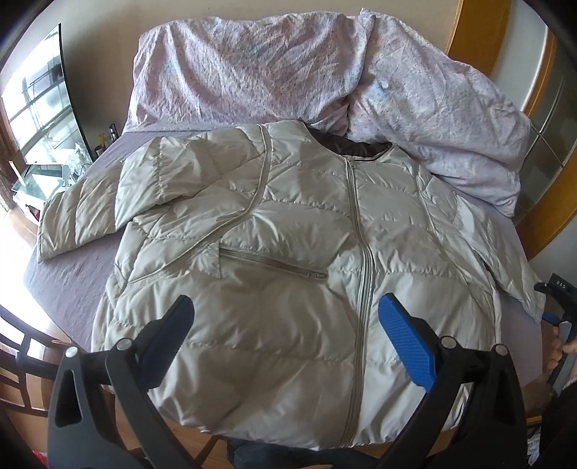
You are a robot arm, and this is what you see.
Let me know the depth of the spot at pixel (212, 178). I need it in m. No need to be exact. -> Close to 0.31 m.
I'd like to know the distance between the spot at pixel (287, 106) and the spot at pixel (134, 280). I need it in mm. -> 428 mm or so.
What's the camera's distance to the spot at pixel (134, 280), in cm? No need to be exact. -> Estimated at 20 cm.
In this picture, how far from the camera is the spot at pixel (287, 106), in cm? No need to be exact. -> Somewhere near 41 cm.
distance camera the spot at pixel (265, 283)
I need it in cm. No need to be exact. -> Somewhere near 22 cm.
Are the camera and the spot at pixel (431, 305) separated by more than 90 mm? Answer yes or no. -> Yes
